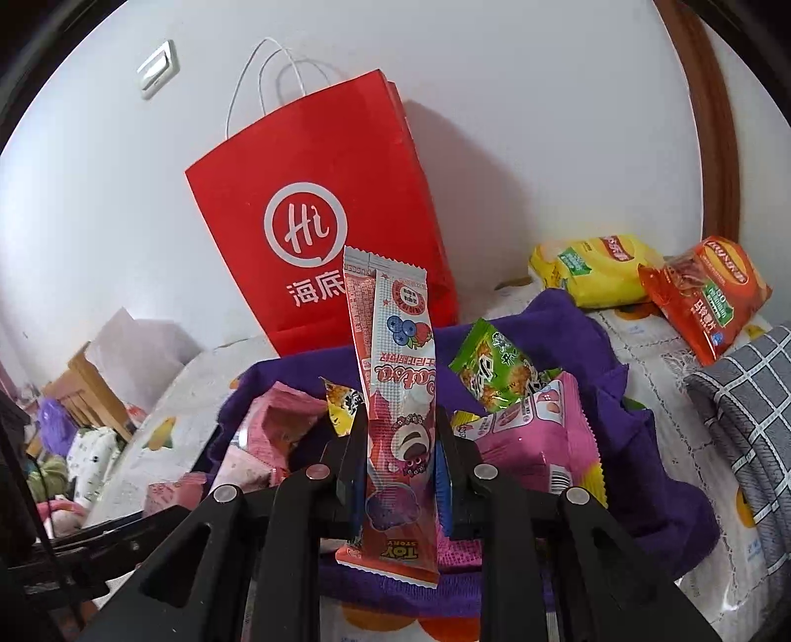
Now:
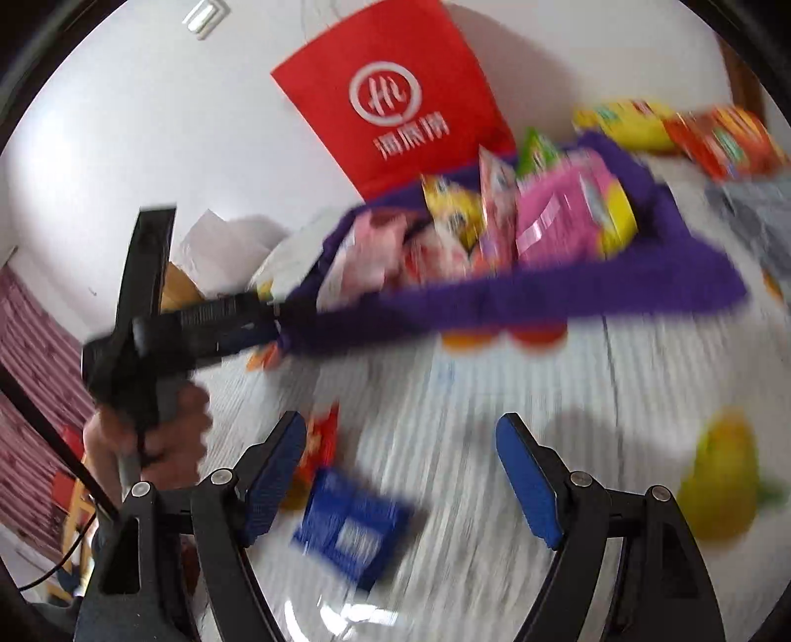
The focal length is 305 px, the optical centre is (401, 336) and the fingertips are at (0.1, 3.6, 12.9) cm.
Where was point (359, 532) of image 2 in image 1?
out of view
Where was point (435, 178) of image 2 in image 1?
[346, 383]
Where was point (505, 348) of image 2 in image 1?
[415, 636]
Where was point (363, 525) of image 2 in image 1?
out of view
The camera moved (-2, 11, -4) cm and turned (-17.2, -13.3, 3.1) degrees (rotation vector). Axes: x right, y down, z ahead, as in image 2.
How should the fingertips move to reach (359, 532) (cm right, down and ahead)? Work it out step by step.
Same point in image 1: out of view, so can't triangulate
Depth ~ 12.4 cm
Right of the camera ~ -2.0 cm
Down from the camera ~ 9.4 cm
From the fingertips = (right, down, depth) - fingertips = (-2.0, 9.4, 12.4) - (0.1, 3.6, 12.9) = (-2.1, 5.8, -0.5) cm
Is that point where the fingertips would close? no
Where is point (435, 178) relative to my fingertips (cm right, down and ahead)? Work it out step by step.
Same point in image 1: (346, 383)
Lens distortion: too large to triangulate
Depth ~ 23.9 cm
Right of the camera ~ 3.0 cm
Down from the camera ~ -13.8 cm
From the fingertips = (right, down, depth) - fingertips = (3.0, -13.8, 23.9) - (0.1, 3.6, 12.9) = (2.9, -17.4, 11.0) cm
Is that point where the fingertips would close? no
